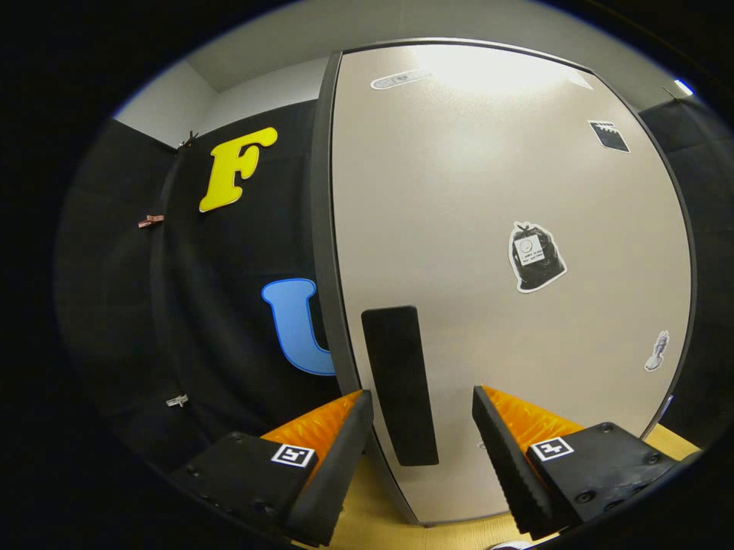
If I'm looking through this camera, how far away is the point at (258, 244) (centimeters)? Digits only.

63.8

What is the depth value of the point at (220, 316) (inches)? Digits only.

24.9

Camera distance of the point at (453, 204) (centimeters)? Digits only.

13.8

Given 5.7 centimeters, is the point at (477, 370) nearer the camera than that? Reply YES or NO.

NO

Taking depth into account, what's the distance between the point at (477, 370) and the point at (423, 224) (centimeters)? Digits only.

10.8

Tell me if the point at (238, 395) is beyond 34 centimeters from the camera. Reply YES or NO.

YES

